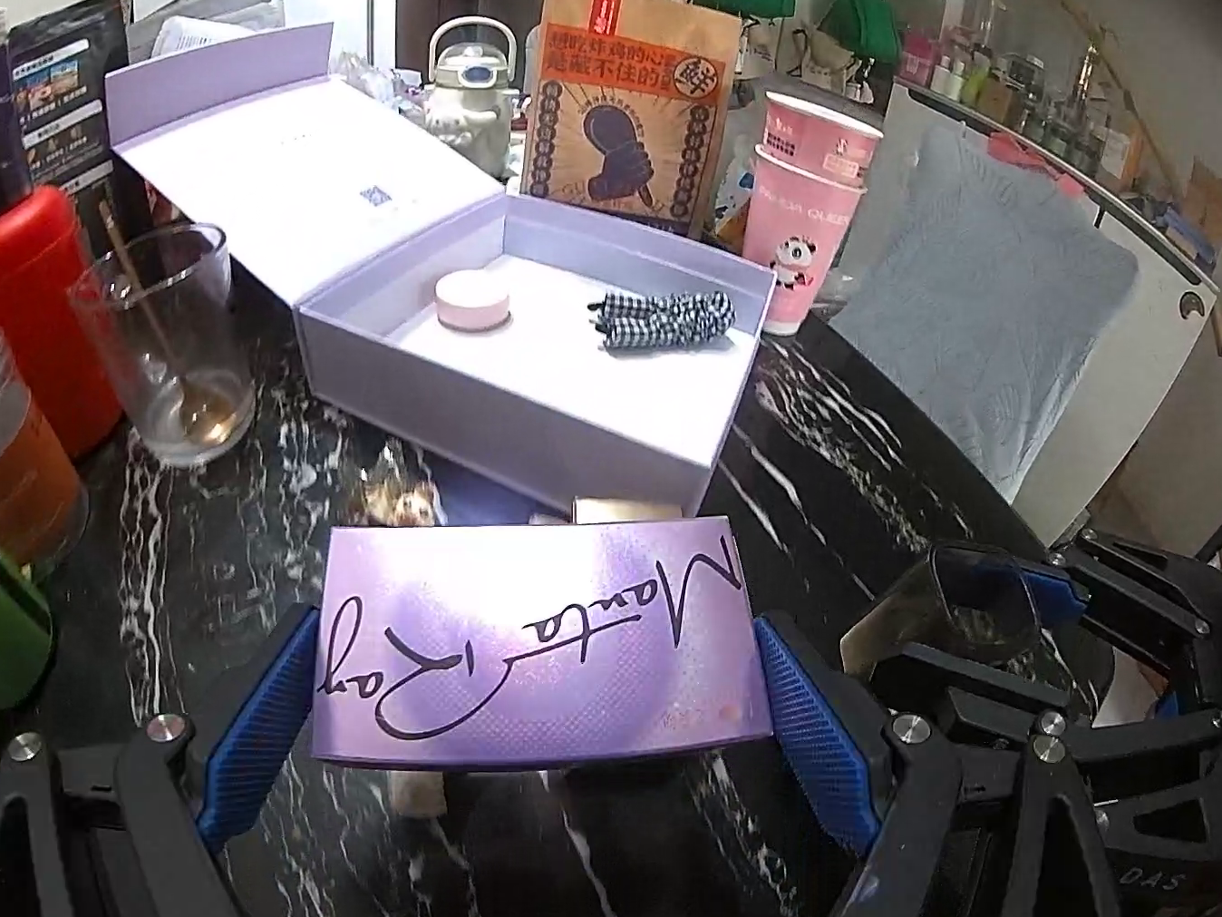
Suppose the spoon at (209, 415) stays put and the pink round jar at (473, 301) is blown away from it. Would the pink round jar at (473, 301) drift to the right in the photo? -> yes
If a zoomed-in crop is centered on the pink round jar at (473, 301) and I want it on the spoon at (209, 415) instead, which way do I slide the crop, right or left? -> left
